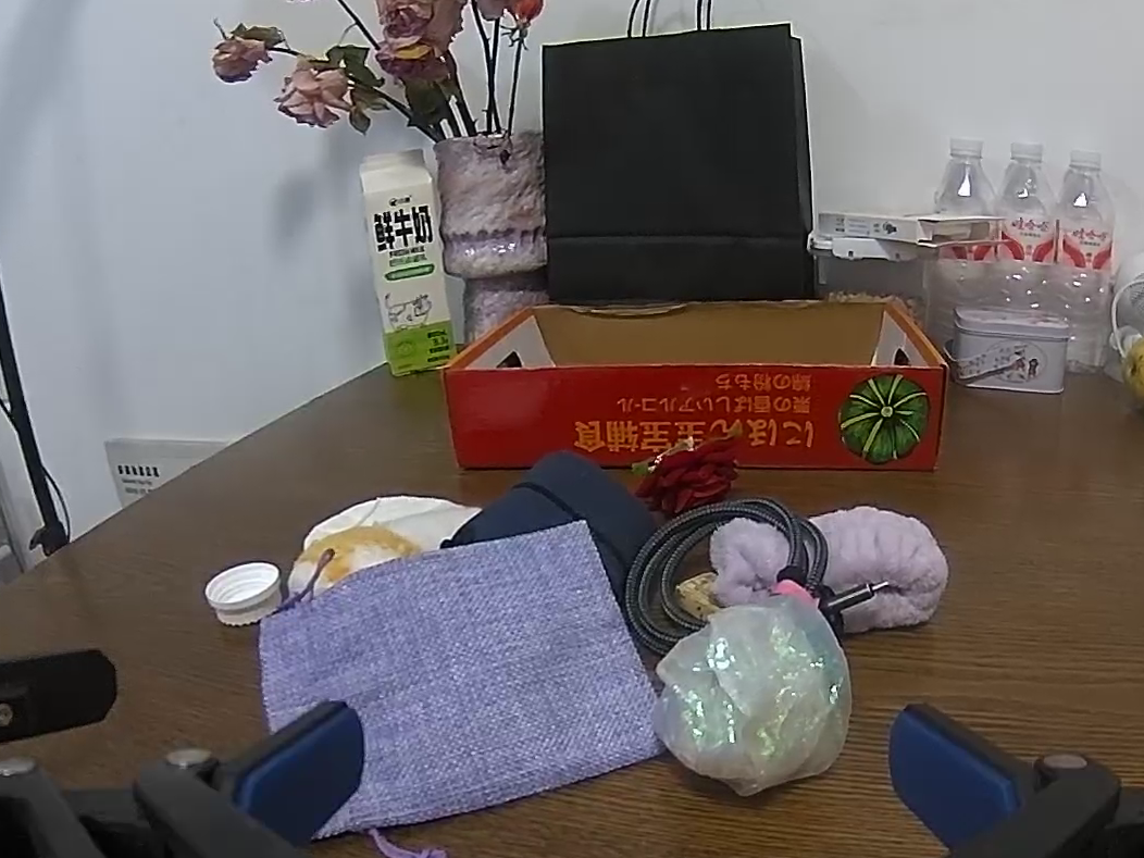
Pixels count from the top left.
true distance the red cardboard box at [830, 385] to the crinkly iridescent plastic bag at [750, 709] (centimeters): 30.0
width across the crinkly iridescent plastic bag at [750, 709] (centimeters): 6.4
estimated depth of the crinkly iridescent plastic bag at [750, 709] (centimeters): 23.6
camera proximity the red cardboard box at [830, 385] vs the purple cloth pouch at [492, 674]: purple cloth pouch
